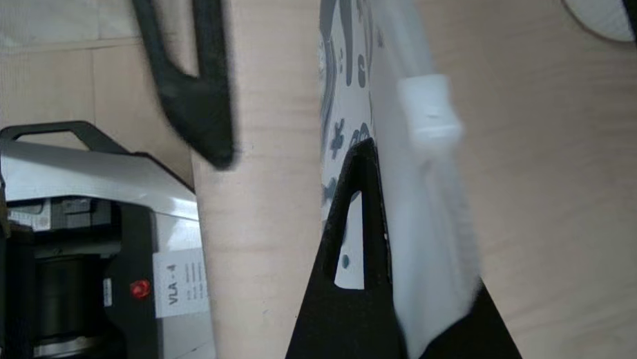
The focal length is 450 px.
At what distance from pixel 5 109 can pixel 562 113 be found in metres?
1.25

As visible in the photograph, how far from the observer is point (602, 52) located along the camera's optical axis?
0.30m

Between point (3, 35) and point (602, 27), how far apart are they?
1353 mm

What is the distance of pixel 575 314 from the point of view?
25.0 cm

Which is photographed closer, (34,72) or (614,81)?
(614,81)

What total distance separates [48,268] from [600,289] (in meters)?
0.85

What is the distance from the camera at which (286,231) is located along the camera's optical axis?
0.848 feet

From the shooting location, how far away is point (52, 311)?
2.577 ft

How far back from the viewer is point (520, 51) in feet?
0.97

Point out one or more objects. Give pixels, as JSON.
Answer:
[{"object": "bag", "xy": [431, 244]}, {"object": "white zip slider", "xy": [427, 109]}]

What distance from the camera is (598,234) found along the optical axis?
0.27 m

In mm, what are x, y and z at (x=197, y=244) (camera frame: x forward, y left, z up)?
(787, 208, -111)

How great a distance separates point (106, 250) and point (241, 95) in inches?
28.68

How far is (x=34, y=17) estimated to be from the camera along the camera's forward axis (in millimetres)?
1180

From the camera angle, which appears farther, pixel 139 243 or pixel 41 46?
pixel 41 46

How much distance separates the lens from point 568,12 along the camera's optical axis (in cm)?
30.4

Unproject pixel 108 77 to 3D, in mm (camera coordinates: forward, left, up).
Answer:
(1142, 527, 256)

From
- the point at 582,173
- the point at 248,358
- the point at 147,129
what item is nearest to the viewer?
the point at 248,358
